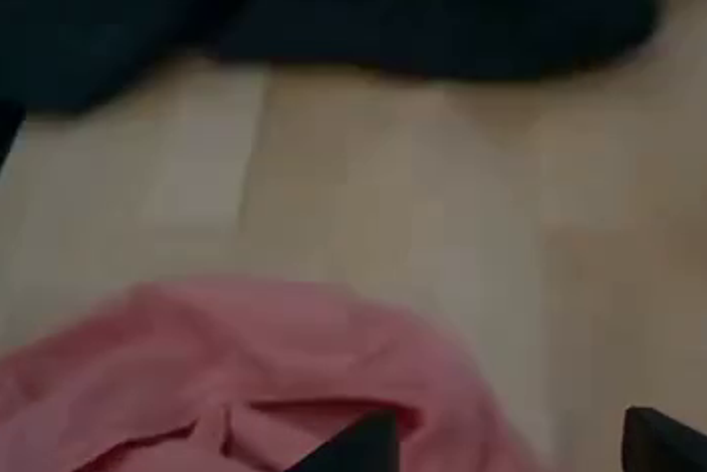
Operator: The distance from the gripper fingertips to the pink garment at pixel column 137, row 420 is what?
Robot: about 0.128 m
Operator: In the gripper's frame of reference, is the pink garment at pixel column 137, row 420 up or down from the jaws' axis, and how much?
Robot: down 0.036 m
